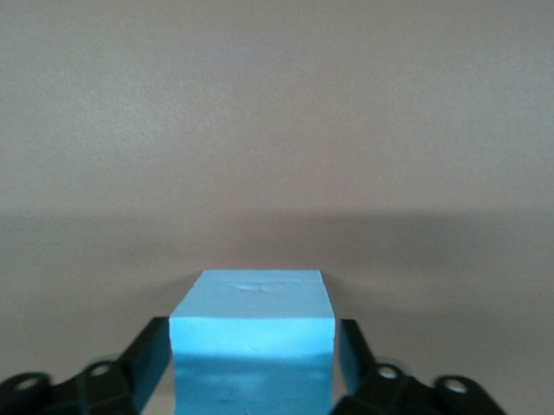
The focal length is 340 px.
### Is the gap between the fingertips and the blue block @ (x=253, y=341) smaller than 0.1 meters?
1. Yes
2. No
1

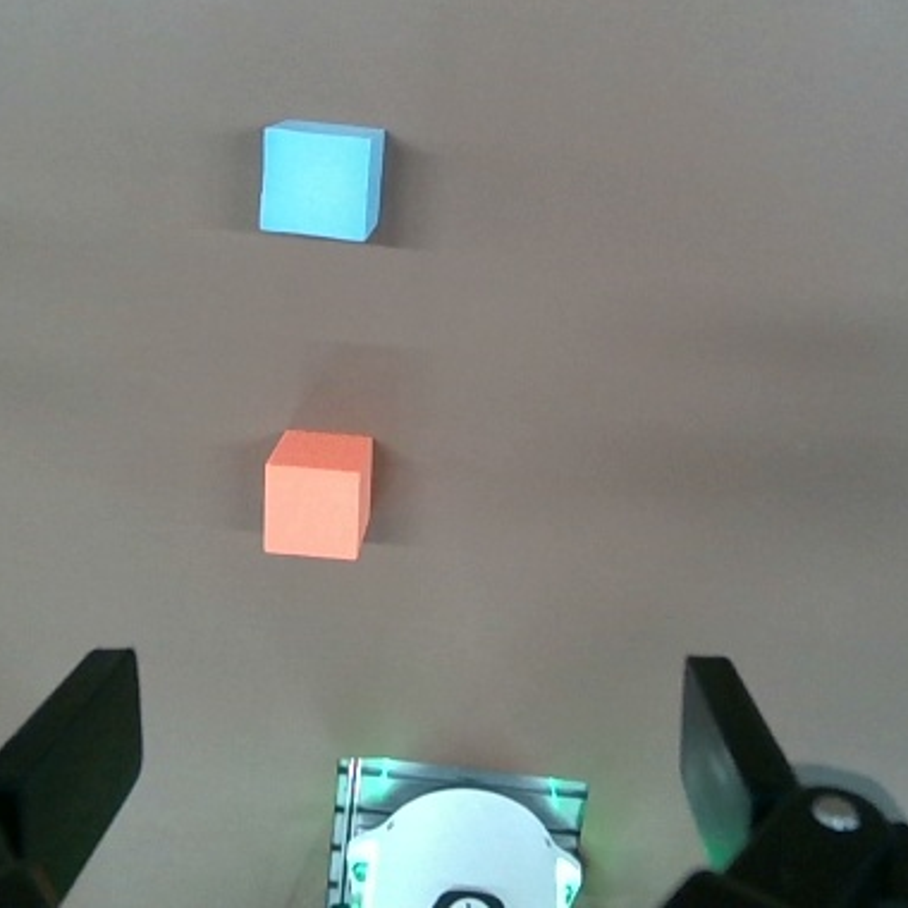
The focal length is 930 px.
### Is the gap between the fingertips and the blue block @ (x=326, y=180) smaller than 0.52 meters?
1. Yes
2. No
1

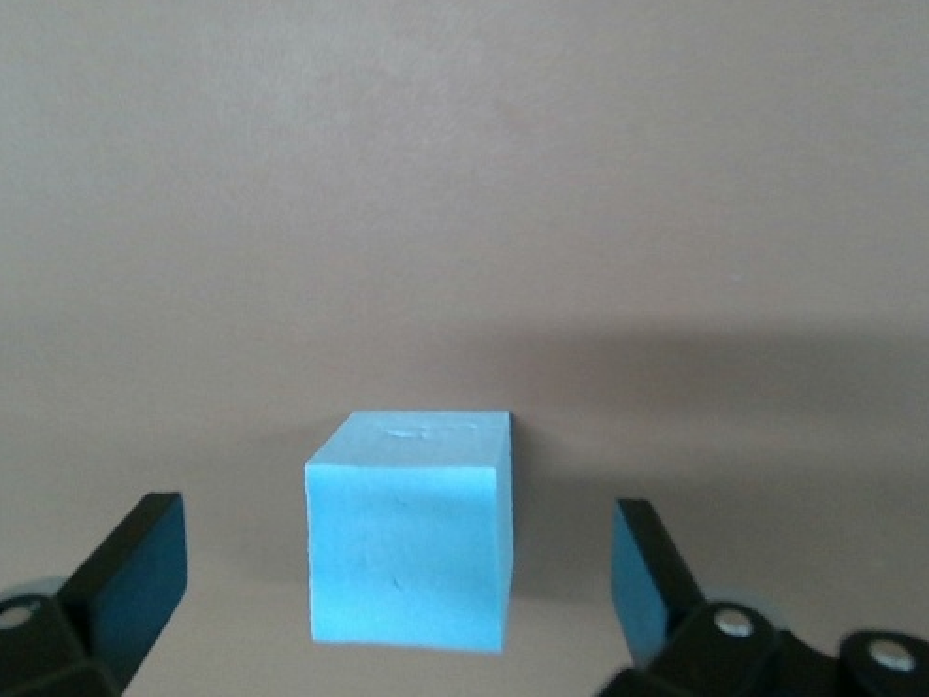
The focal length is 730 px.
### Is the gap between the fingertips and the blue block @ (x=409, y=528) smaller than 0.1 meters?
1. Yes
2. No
1

